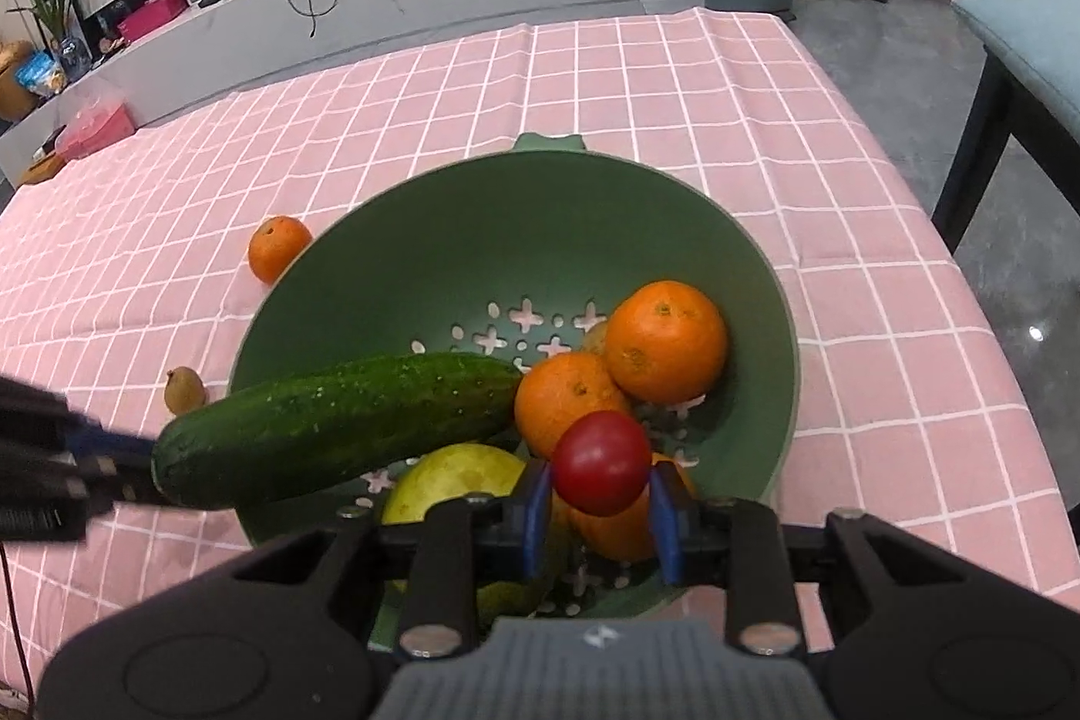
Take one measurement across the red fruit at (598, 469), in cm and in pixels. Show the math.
Actual size ≈ 2.7 cm
Edges: (577, 508), (628, 416)
Apparent size = √((628 - 577)² + (508 - 416)²) = 105 px
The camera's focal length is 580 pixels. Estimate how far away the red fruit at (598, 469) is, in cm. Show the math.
Depth = focal length · actual size / apparent size = 580 · 2.7 / 105 = 14.9 cm
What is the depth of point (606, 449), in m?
0.140
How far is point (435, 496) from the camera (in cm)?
16.7
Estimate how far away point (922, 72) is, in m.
1.218
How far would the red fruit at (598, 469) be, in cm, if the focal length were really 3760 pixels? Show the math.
Depth = focal length · actual size / apparent size = 3760 · 2.7 / 105 = 96.7 cm
